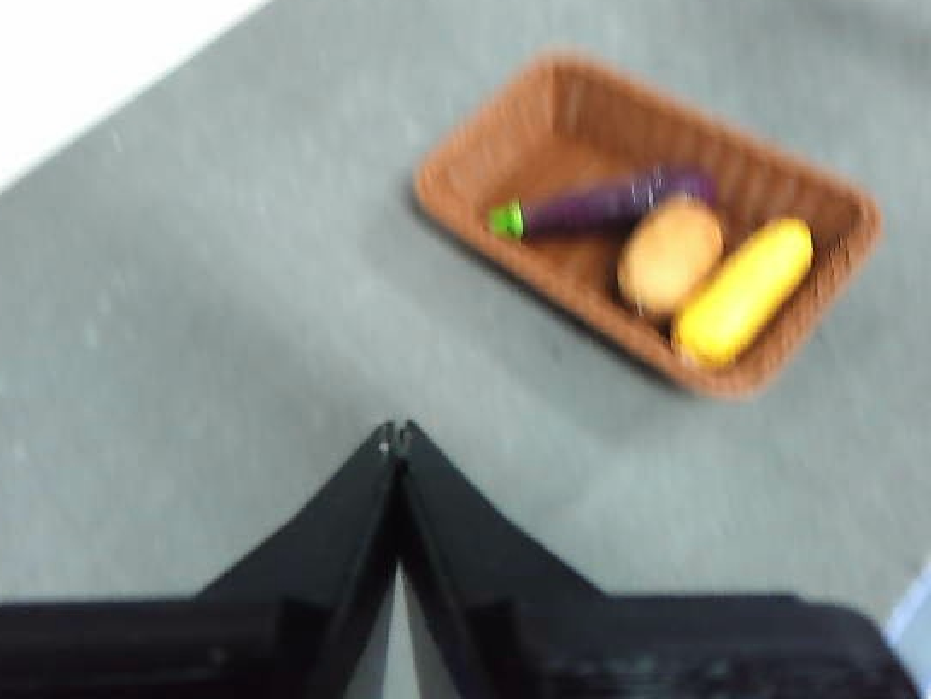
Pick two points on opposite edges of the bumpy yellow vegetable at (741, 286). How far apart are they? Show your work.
True span ≈ 4.7 cm
Opposite edges: (719, 267), (773, 315)
Span in pixels = √((773 − 719)² + (315 − 267)²) = 72 px
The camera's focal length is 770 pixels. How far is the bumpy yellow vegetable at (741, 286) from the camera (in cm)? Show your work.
Distance = focal length × true span / span in pixels = 770 × 4.7 / 72 = 50.3 cm
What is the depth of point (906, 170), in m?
0.63
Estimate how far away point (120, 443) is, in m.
0.60
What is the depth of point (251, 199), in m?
0.72
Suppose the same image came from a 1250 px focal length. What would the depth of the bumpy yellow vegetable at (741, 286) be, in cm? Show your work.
Distance = focal length × true span / span in pixels = 1250 × 4.7 / 72 = 81.6 cm
